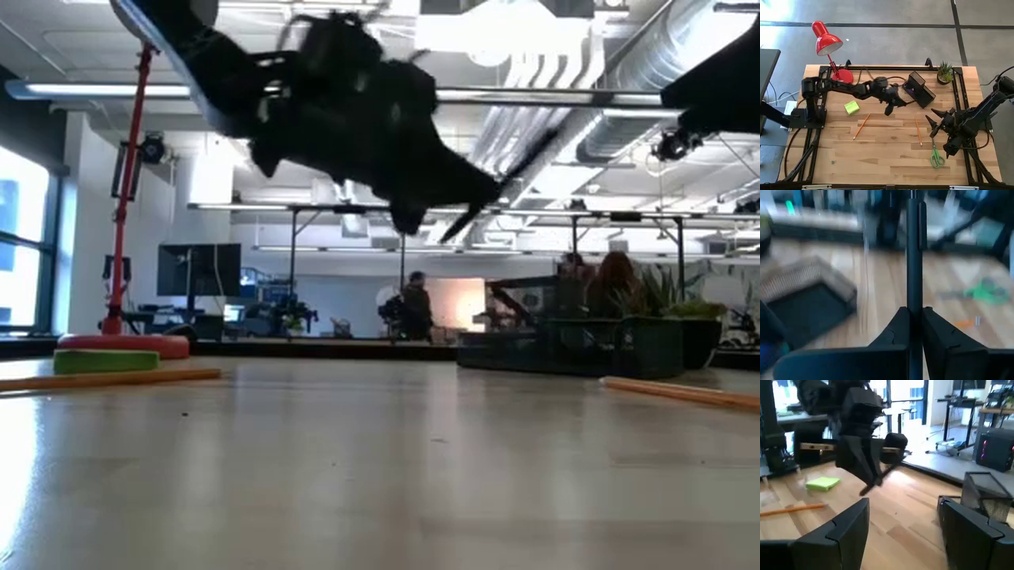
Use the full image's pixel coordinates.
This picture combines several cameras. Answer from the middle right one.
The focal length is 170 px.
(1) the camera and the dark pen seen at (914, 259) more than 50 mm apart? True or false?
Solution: True.
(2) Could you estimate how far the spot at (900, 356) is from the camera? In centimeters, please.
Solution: Approximately 3.5 cm.
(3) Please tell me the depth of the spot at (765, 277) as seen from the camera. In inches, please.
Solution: I'd estimate 12.1 in.
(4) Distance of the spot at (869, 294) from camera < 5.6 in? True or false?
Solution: False.
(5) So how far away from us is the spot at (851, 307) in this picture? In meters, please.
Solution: About 0.282 m from the camera.
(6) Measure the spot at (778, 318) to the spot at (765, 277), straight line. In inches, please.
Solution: I'd say 3.8 in.
